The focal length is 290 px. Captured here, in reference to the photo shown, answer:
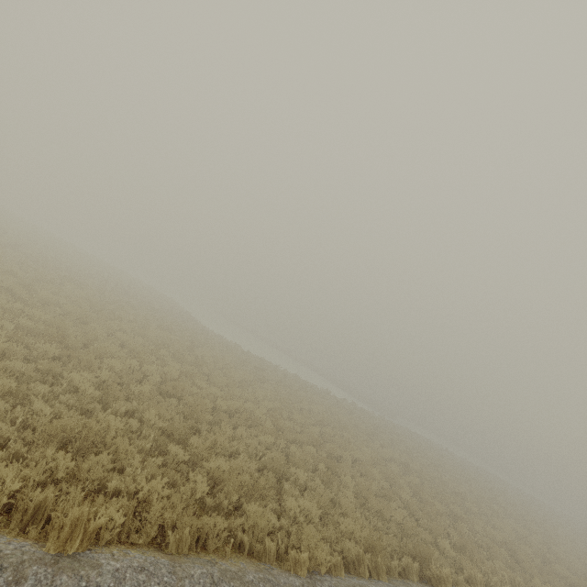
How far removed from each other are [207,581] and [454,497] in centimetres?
1757

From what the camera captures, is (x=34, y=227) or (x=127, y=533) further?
(x=34, y=227)

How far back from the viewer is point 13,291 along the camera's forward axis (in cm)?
1169

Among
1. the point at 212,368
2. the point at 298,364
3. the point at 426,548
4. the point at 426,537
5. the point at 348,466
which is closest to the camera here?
the point at 426,548

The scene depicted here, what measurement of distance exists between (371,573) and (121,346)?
40.0ft

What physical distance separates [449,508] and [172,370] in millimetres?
14826

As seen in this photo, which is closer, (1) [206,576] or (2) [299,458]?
(1) [206,576]

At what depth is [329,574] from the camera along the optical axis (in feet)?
18.7

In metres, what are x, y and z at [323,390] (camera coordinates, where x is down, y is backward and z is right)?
(10.52, -31.92, 3.24)

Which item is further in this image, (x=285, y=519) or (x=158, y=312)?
(x=158, y=312)

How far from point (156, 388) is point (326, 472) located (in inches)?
251

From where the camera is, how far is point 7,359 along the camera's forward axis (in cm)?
708

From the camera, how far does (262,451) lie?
968cm

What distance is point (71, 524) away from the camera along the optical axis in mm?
3709

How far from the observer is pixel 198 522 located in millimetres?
5020

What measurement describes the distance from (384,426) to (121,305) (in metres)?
28.2

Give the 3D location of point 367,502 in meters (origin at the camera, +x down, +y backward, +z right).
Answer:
(7.02, -9.88, 2.48)

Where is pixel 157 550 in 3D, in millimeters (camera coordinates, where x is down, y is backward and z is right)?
(3941, -4496, -2086)

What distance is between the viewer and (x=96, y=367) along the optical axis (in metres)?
8.86

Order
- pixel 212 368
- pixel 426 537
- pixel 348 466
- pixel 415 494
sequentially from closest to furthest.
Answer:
pixel 426 537, pixel 348 466, pixel 415 494, pixel 212 368

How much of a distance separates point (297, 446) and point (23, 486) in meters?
9.44

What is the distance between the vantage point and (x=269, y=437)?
33.5 ft

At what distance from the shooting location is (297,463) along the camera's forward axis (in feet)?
31.6
